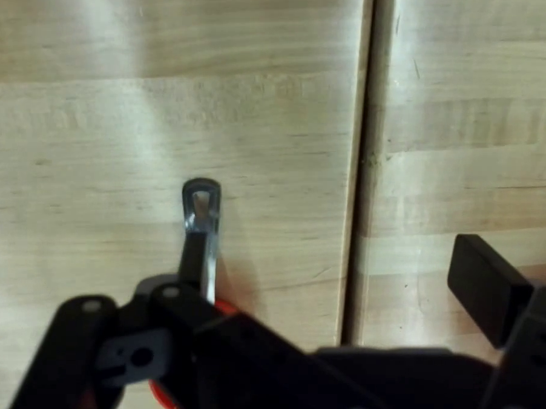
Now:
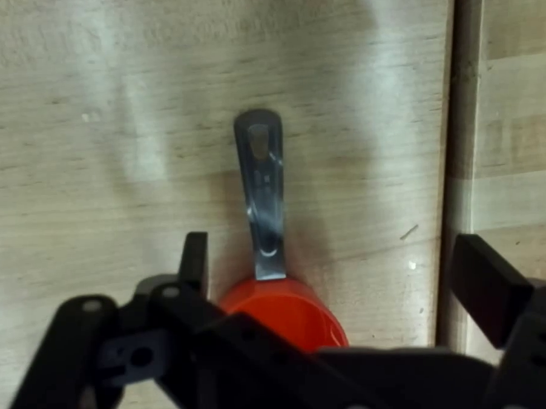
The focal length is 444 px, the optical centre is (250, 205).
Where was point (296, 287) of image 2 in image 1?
hidden
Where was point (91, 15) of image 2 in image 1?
[69, 101]
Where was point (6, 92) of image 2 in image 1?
out of view
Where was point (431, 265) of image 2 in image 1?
[338, 297]
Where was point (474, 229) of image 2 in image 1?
[374, 273]
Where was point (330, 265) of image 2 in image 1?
[257, 293]
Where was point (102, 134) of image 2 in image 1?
[77, 188]
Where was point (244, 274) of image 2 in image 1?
hidden
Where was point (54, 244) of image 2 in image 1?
[36, 266]
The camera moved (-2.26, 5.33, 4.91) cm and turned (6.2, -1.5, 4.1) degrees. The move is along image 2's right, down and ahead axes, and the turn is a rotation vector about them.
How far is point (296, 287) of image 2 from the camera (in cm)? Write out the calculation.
Same point in image 1: hidden, so can't triangulate
Estimated depth ≈ 19.3 cm
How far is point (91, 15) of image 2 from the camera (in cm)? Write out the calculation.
Same point in image 1: (69, 101)
Lens distortion: small
Corrected for the turn = (69, 101) rotated by (-6.2, 1.5, -4.1) degrees = (80, 164)
Disparity in y = 164 − 15 = 149 px
Pixels from centre = 164 − 205 = -41 px
Depth = (focal length × move down − pixels from centre × move ahead) ÷ disparity = (444 × 5.33 − (-41) × 4.91) ÷ 149 = (2366.52 − (-201.31)) ÷ 149 = 2567.83 ÷ 149 = 17.2 cm
